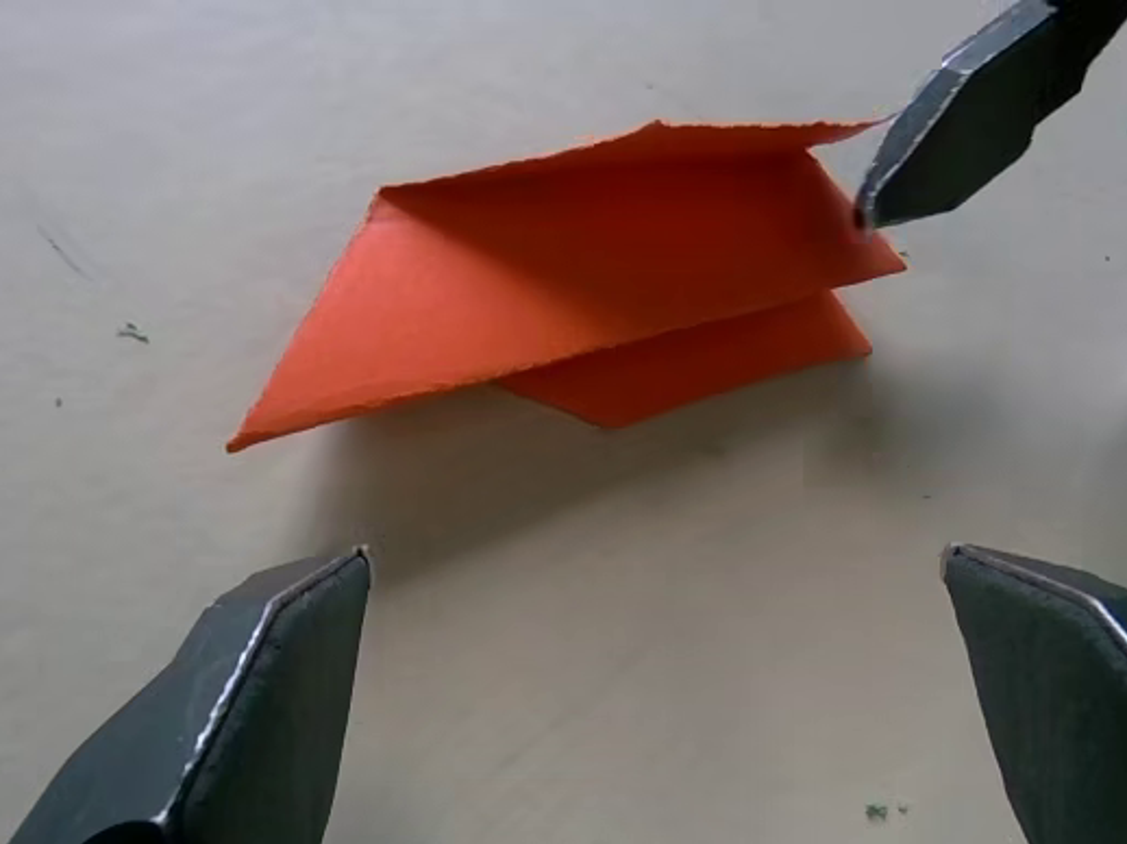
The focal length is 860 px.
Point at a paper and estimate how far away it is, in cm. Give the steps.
Location: (577, 255)
Edge pixels: (520, 162), (581, 416)
Apparent span = √((581 - 520)² + (416 - 162)²) = 261 px
Physical span ≈ 4.8 cm
Distance = focal length · physical span / apparent span = 860 · 4.8 / 261 = 15.8 cm
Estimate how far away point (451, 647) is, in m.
0.136
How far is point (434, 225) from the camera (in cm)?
14.6
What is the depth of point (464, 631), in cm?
13.9
